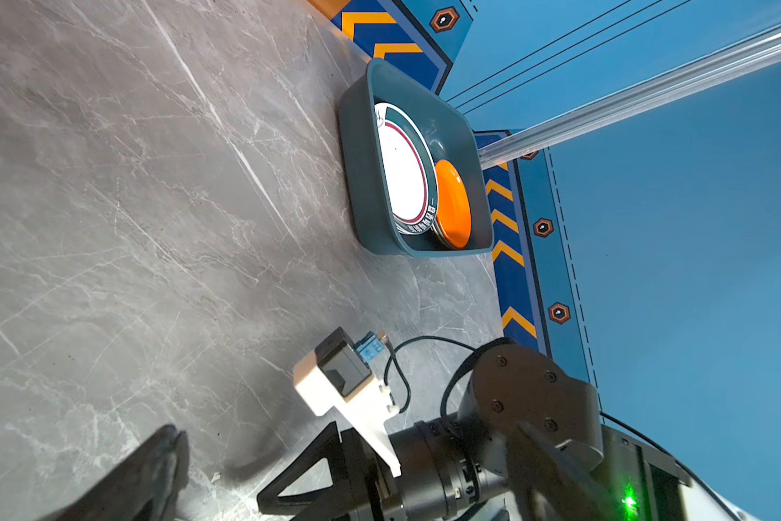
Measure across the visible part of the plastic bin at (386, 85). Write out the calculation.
True size: about 28.1 cm
Edge pixels: (395, 67), (429, 256)
Size in the image = sqrt((429 - 395)^2 + (256 - 67)^2) = 192 px
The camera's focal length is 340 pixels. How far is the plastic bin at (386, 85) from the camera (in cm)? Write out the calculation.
Depth = focal length * true size / size in the image = 340 * 28.1 / 192 = 49.8 cm
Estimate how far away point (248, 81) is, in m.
0.36
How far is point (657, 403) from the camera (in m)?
0.67
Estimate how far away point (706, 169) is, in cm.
66.1
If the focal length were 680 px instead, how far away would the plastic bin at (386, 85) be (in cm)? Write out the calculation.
Depth = focal length * true size / size in the image = 680 * 28.1 / 192 = 99.5 cm
